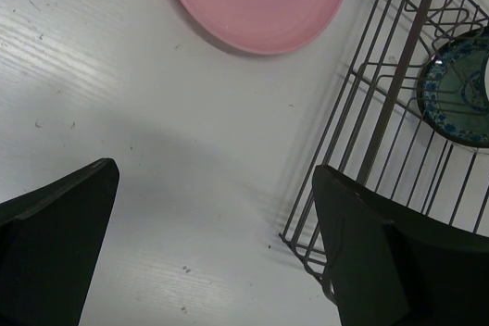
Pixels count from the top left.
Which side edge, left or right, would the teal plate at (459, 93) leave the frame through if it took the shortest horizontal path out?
right

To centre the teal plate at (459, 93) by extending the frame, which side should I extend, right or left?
right

